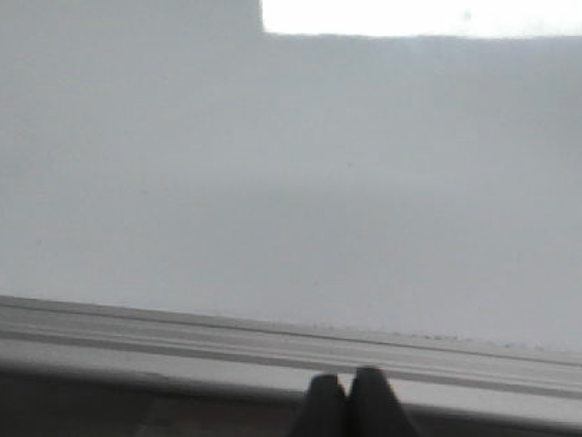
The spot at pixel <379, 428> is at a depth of 9.1 cm.
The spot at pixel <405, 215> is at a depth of 18.9 cm.
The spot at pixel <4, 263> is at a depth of 20.5 cm.
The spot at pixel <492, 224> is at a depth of 18.4 cm.
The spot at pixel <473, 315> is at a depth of 18.2 cm.
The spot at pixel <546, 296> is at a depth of 18.0 cm.
